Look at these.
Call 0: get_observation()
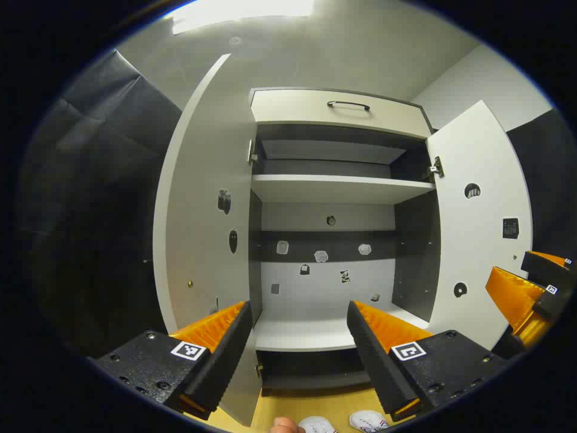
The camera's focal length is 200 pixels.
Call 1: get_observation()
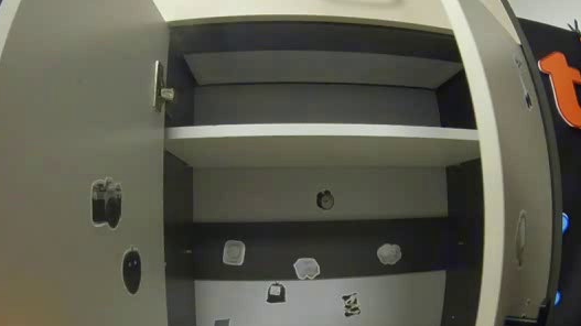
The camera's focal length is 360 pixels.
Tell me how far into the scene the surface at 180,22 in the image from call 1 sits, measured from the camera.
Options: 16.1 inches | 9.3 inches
16.1 inches
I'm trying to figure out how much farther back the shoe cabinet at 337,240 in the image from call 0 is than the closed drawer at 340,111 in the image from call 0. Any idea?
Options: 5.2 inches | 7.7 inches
7.7 inches
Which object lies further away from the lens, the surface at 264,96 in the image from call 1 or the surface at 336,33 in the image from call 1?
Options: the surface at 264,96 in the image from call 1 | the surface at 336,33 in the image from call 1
the surface at 264,96 in the image from call 1
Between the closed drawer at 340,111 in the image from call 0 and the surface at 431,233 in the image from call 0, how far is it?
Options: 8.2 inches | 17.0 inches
17.0 inches
